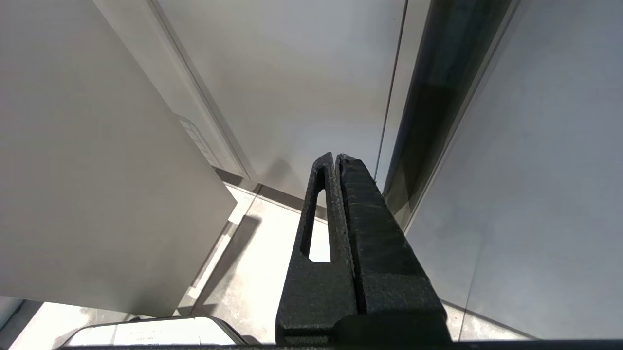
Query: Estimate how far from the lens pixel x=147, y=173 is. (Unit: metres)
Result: 0.475 m
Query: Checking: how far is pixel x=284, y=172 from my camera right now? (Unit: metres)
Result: 0.657 m
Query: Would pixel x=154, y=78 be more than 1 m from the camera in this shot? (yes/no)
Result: no
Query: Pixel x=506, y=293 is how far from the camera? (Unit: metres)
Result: 0.514 m
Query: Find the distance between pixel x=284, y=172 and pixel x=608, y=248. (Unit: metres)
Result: 0.506 m
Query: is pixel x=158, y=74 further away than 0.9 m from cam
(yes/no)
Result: no
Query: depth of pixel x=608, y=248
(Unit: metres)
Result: 0.308 m
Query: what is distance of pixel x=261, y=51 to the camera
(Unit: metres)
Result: 0.381 m
